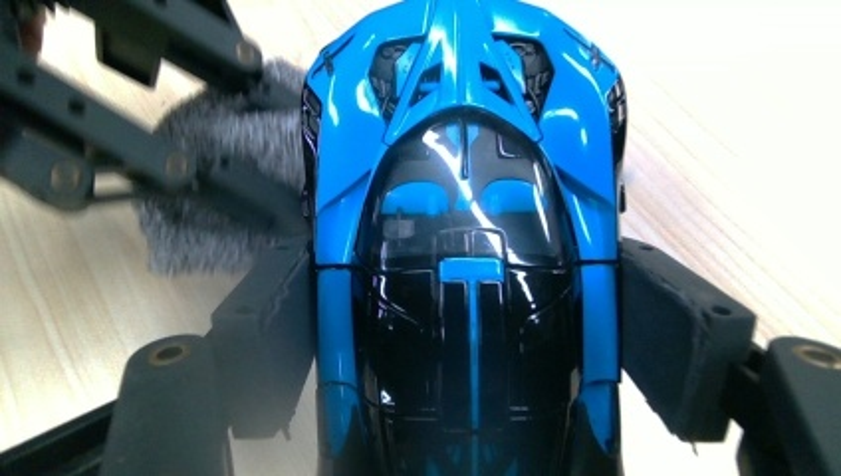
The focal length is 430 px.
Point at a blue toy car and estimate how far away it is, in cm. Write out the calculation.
Pixel: (465, 94)
Endpoints: (316, 237), (617, 237)
Size in the image = 617 − 316 = 301 px
Physical size ≈ 5.5 cm
Distance = focal length × physical size / size in the image = 430 × 5.5 / 301 = 7.9 cm
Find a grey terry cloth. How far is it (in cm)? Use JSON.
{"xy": [215, 123], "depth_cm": 12.8}
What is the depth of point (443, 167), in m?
0.077
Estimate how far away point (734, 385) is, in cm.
6.1
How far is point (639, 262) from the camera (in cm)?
7.7
